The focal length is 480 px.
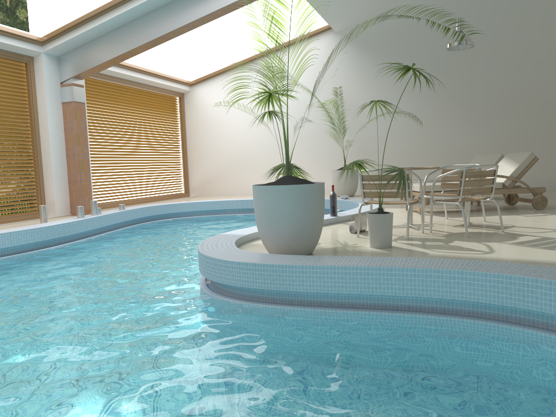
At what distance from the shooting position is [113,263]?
18.7 ft

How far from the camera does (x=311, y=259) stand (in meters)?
3.71

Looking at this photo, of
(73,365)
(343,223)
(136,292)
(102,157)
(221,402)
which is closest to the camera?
(221,402)

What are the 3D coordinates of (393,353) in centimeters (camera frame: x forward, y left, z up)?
(268, -65, -81)

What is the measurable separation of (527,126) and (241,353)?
1052cm

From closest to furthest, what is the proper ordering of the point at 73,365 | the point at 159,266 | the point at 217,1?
the point at 73,365, the point at 159,266, the point at 217,1

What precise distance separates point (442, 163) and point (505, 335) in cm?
941

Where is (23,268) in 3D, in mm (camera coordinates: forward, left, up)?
(5606, 2962, -699)

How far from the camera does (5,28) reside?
8006 mm

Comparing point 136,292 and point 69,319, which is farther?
point 136,292

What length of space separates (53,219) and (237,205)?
3819mm

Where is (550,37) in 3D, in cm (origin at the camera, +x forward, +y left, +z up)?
(1070, -606, 381)

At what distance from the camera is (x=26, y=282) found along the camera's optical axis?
4882 mm

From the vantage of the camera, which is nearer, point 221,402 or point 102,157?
point 221,402

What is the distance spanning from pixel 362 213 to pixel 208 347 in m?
3.20

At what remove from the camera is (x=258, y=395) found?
2260 millimetres

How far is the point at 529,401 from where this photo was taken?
210cm

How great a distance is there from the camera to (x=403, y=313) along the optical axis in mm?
3368

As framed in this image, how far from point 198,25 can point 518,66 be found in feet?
24.0

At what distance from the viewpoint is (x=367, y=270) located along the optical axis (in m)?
3.41

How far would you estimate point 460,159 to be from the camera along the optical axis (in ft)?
38.0

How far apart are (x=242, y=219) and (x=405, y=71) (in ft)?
19.7
